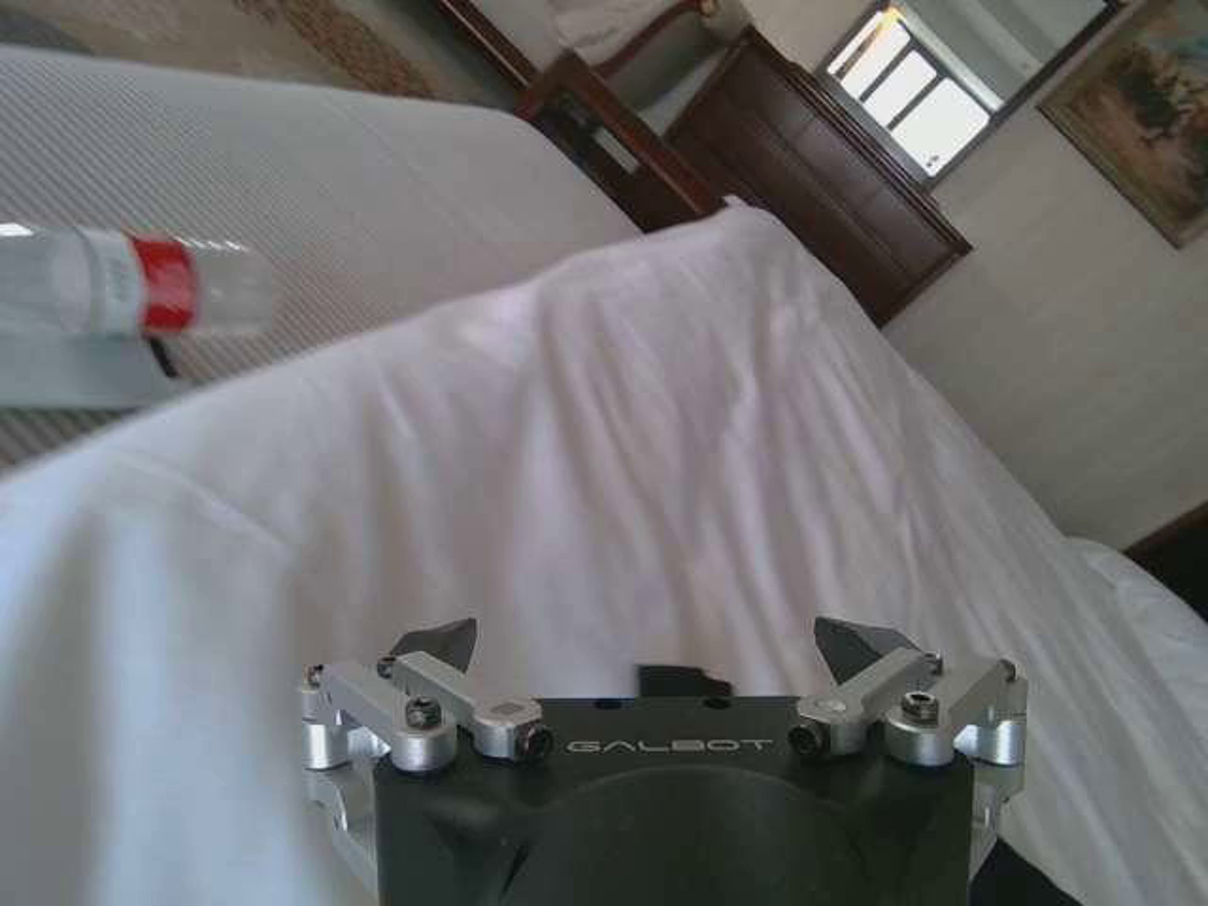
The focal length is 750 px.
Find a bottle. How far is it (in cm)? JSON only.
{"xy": [78, 282], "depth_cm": 41.9}
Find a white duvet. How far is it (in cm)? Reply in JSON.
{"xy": [655, 452], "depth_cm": 46.9}
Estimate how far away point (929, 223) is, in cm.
275.4
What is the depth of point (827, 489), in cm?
65.2
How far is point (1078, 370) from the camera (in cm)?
318.4
